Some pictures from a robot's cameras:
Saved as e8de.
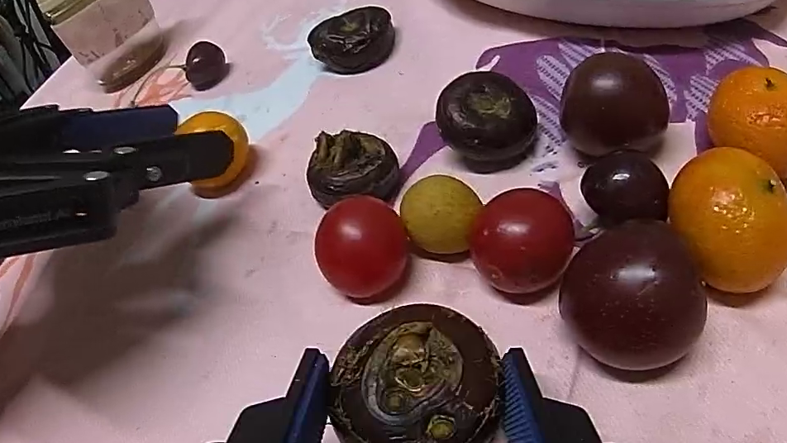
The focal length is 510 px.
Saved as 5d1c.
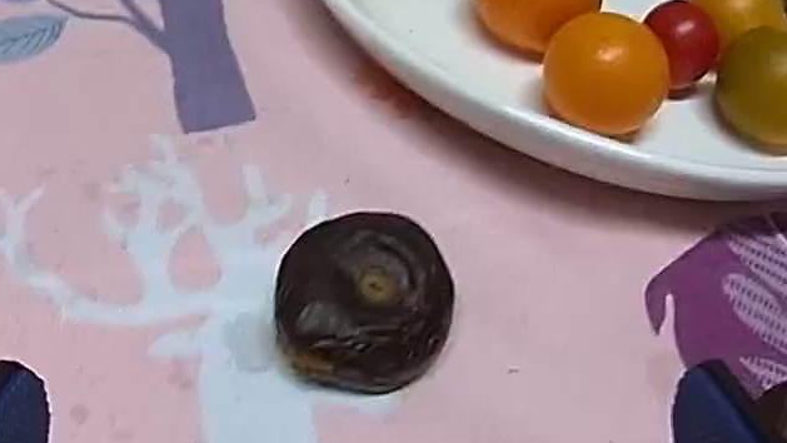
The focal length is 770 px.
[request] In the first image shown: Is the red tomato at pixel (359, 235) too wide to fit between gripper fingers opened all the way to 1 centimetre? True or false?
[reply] true
